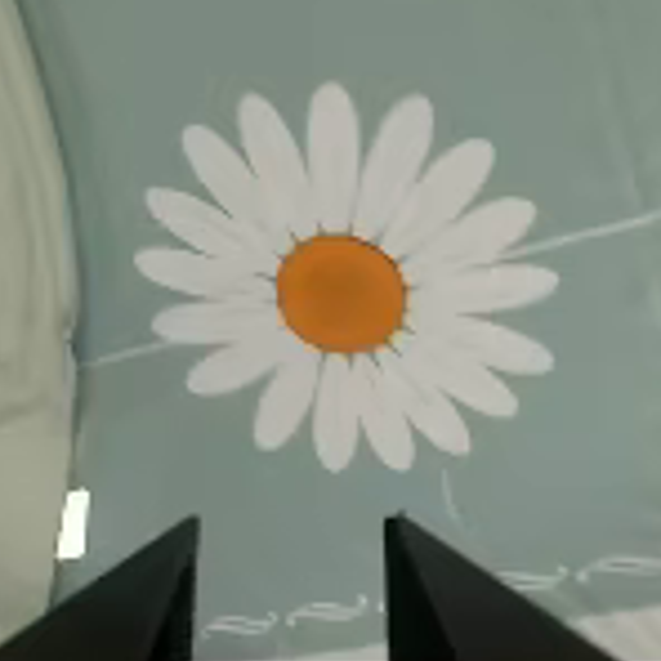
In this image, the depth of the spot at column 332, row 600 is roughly 36.6 cm.
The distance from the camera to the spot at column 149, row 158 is 29.5 cm.
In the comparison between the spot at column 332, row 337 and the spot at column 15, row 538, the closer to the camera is the spot at column 332, row 337.
